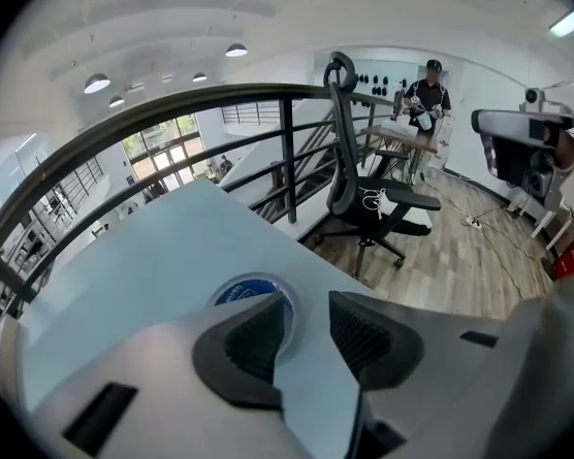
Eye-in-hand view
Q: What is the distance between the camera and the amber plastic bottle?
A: I can't spot any amber plastic bottle.
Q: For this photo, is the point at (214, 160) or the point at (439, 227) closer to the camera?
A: the point at (439, 227)
